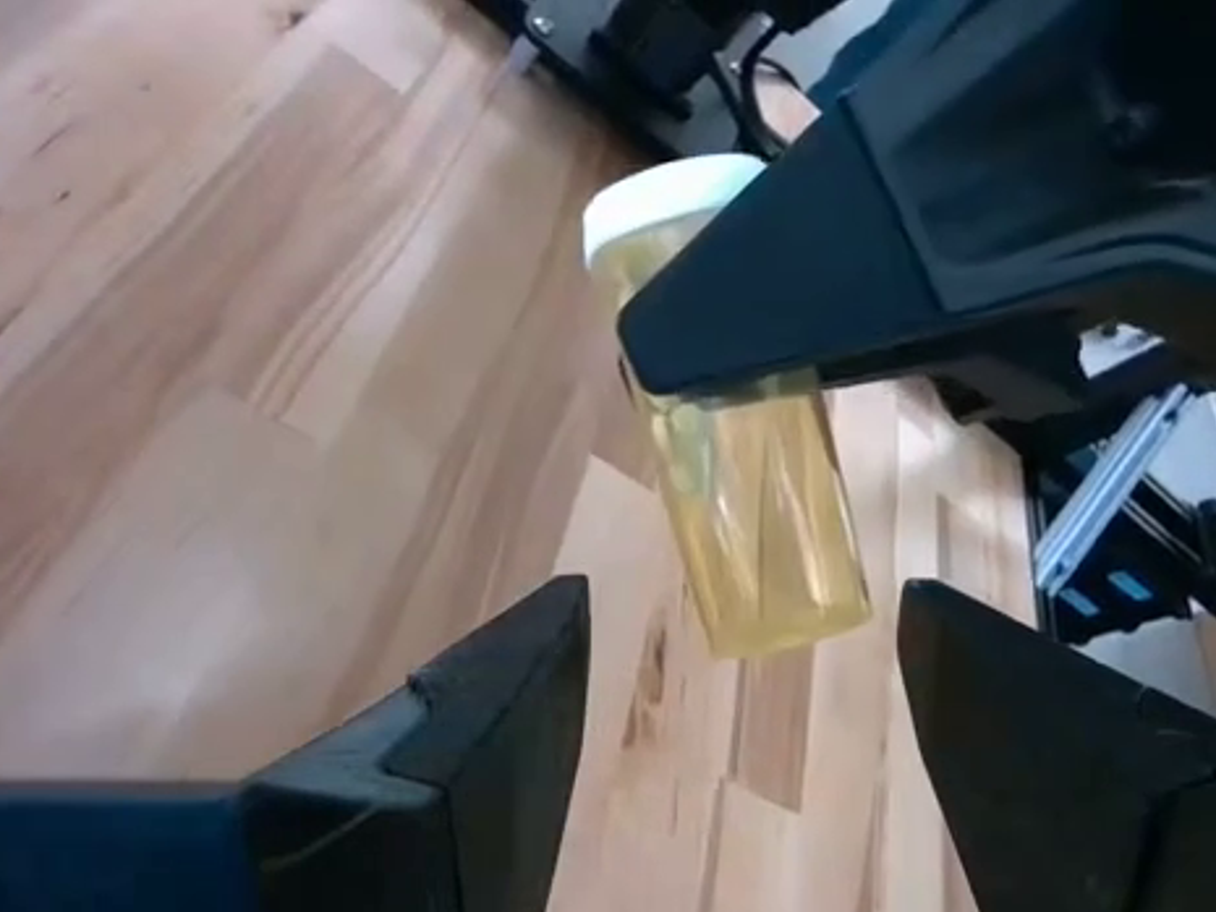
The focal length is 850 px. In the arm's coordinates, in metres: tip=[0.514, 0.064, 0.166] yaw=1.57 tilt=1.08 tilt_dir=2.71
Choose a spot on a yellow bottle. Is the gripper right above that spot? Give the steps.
Yellow bottle: pixel (749, 476)
Spot straight below the gripper: (706, 645)
Gap right in the picture ~ -0.002 m
Gap up in the picture ~ 0.020 m
Picture right, in the arm's axes = (cos(yaw), sin(yaw)) = (cos(1.57), sin(1.57)) = (0.001, 1.000)
Picture up, in the arm's axes = (-sin(yaw), cos(yaw)) = (-1.000, 0.001)
Move = gap right * picture right + gap up * picture up = -0.002 * (0.001, 1.000) + 0.020 * (-1.000, 0.001) = (-0.020, -0.002) m
Target = tip + move = (0.514, 0.064) + (-0.020, -0.002) = (0.494, 0.062) m
Distance to move = sqrt((-0.020)**2 + (-0.002)**2) = 0.02010 m
Lined up (within 0.02 m)? 0.02010 >= 0.02, so no
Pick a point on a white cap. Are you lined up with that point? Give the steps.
White cap: pixel (686, 186)
Spot straight below the gripper: (706, 645)
Gap right in the picture ~ -0.022 m
Gap up in the picture ~ 0.054 m
Picture right, in the arm's axes = (cos(yaw), sin(yaw)) = (cos(1.57), sin(1.57)) = (0.001, 1.000)
Picture up, in the arm's axes = (-sin(yaw), cos(yaw)) = (-1.000, 0.001)
Move = gap right * picture right + gap up * picture up = -0.022 * (0.001, 1.000) + 0.054 * (-1.000, 0.001) = (-0.054, -0.022) m
Target = tip + move = (0.514, 0.064) + (-0.054, -0.022) = (0.460, 0.042) m
Distance to move = sqrt((-0.054)**2 + (-0.022)**2) = 0.058 m
Lined up (within 0.02 m)? 0.058 >= 0.02, so no
